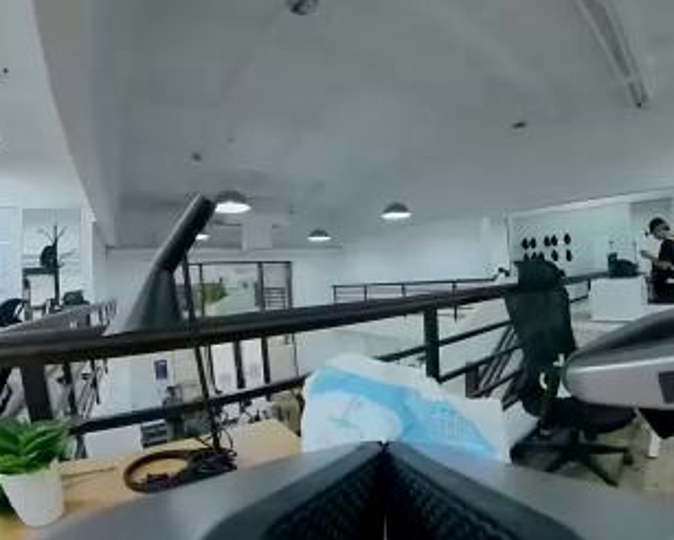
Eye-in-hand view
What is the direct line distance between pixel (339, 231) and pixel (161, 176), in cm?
about 370.6 centimeters

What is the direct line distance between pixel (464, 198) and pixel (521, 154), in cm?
about 130.5 centimeters

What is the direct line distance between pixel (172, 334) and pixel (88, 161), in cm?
about 249.5 centimeters

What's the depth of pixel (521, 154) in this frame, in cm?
about 492.2 centimeters

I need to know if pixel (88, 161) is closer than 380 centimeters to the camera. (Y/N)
Y

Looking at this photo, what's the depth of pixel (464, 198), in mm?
about 5775 millimeters

